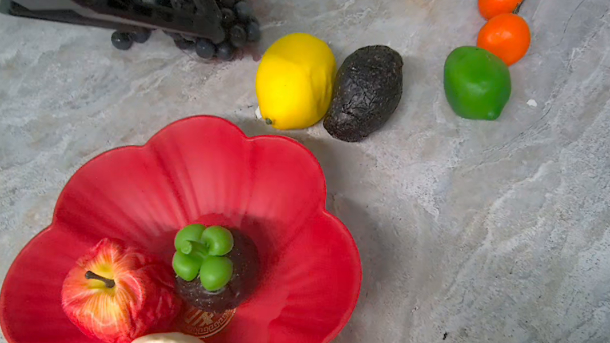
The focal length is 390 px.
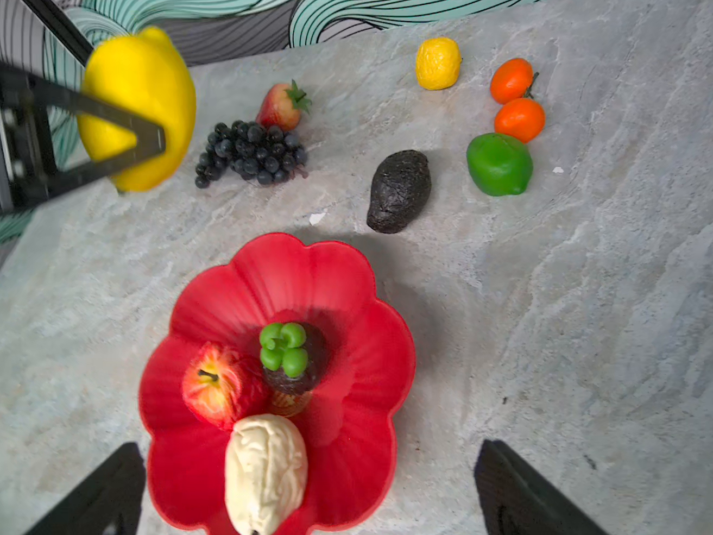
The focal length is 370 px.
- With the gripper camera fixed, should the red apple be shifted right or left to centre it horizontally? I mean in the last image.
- right
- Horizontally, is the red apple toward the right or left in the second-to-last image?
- left
